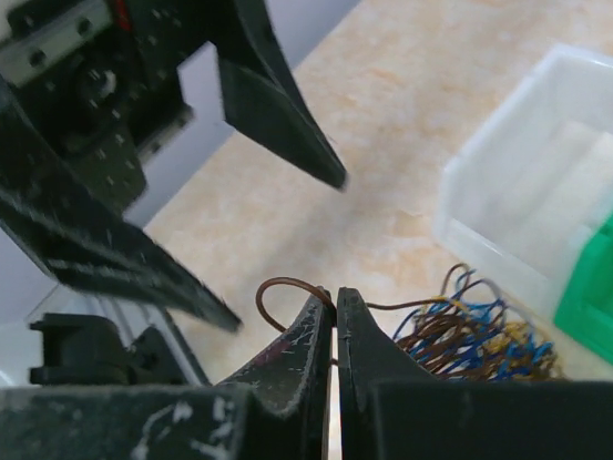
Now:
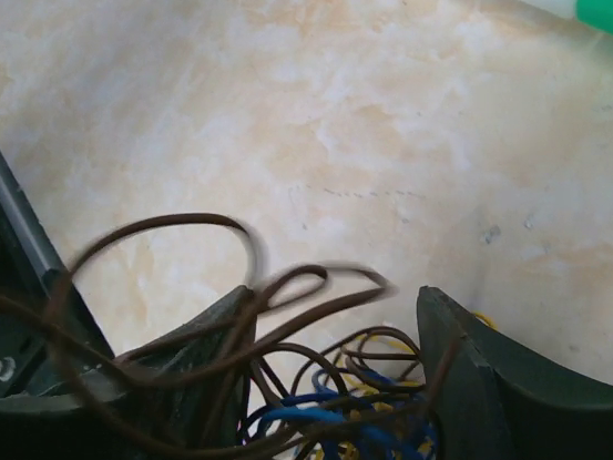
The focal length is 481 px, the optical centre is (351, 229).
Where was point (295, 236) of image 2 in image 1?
hidden
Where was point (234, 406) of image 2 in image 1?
on the gripper
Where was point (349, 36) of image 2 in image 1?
[427, 291]
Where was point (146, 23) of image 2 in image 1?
[288, 250]
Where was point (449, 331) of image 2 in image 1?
on the gripper
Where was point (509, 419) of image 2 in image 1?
on the gripper
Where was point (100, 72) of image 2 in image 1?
[253, 277]
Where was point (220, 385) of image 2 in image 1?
on the gripper
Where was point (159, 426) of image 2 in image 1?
on the gripper
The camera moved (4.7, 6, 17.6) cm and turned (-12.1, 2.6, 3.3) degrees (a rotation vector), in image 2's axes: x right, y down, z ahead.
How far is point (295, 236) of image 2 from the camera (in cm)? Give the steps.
Same point in image 1: hidden, so can't triangulate
Depth ≈ 22.1 cm
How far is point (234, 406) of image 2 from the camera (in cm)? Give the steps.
Same point in image 1: it moves with the camera, so can't triangulate
Depth ≈ 11.8 cm
